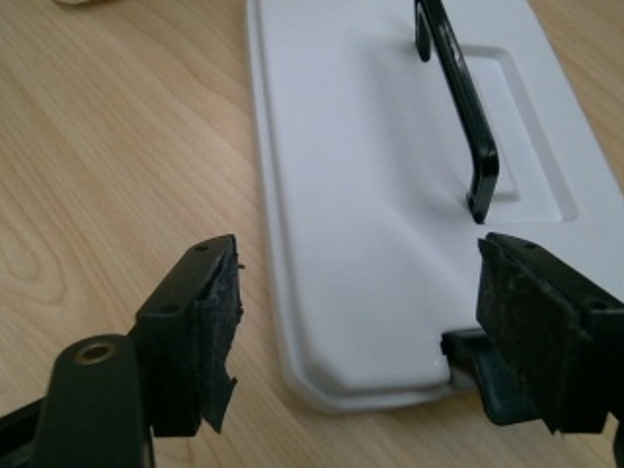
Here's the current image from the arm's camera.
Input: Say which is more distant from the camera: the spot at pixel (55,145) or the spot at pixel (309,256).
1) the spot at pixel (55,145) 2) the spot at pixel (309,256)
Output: 1)
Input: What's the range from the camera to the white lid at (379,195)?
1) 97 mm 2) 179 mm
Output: 2)
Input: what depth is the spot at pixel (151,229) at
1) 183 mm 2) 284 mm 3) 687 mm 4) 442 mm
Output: 1)
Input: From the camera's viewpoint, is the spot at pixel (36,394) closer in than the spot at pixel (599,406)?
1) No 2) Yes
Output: 1)
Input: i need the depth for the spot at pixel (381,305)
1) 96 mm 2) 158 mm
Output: 2)
